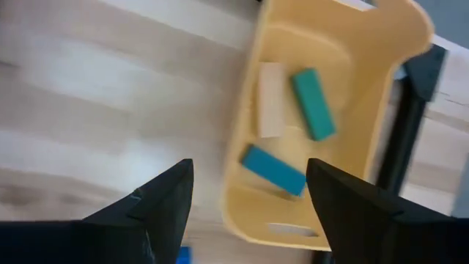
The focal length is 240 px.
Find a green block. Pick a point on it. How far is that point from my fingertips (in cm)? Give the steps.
Where the fingertips would meet: at (257, 172), depth ≈ 10.9 cm
Green block: at (314, 104), depth ≈ 24.2 cm
Ahead = object depth - fingertip depth = 24.2 - 10.9 = 13.3 cm
Right of the fingertips ≈ 7.2 cm
Down from the fingertips ≈ -4.6 cm
Straight-line distance = √(ahead² + right² + down²) = √(13.3² + 7.2² + (-4.6)²) = 15.8 cm
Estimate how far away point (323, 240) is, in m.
0.192
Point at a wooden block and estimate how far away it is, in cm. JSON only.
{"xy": [270, 99], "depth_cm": 23.3}
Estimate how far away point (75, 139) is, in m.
0.215
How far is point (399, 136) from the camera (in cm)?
27.7
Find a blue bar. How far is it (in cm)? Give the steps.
Location: (272, 170)
Edges: (244, 153), (304, 187)
Span in the image = √((304 - 244)² + (187 - 153)²) = 69 px
Physical span ≈ 7.2 cm
Distance = focal length · physical span / span in the image = 240 · 7.2 / 69 = 25.0 cm
